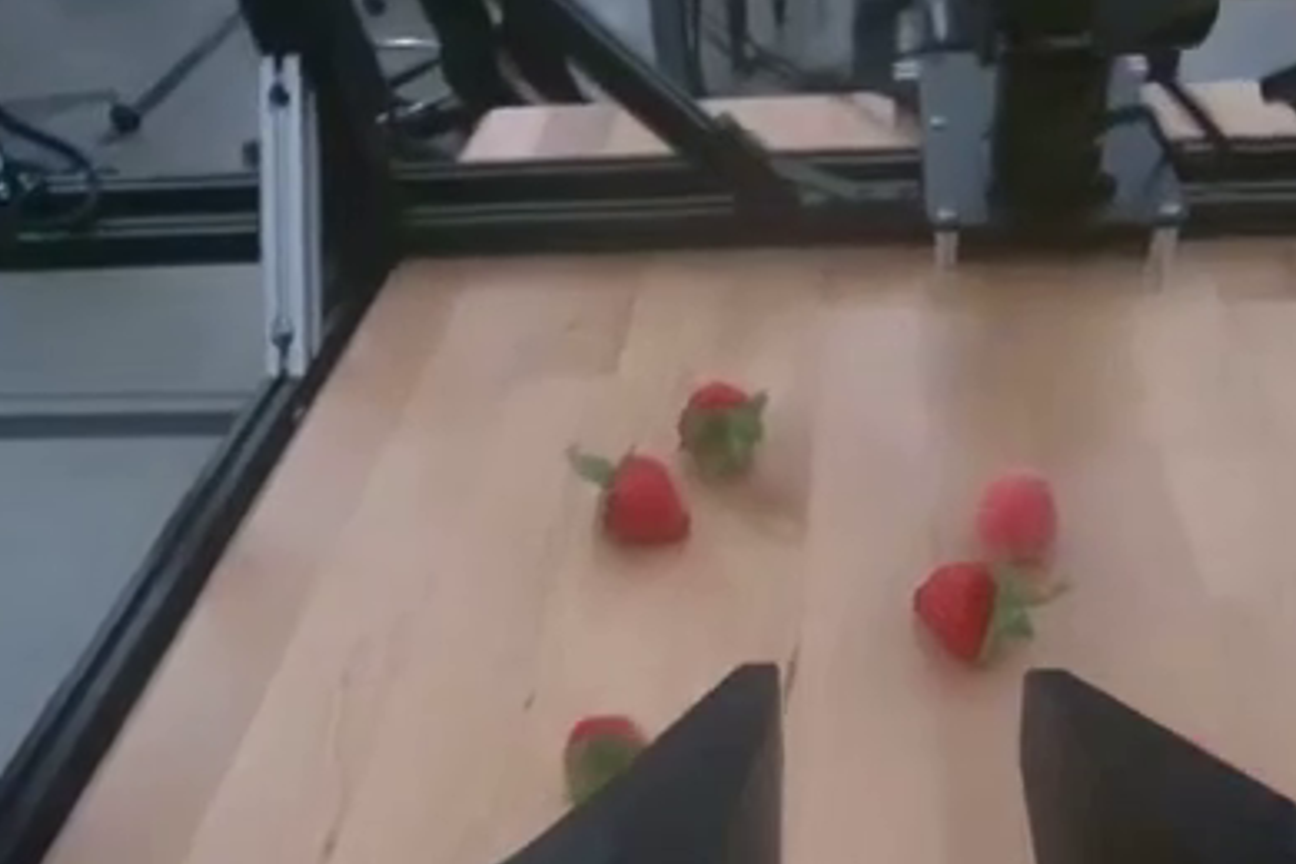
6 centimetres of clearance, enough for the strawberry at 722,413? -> Yes.
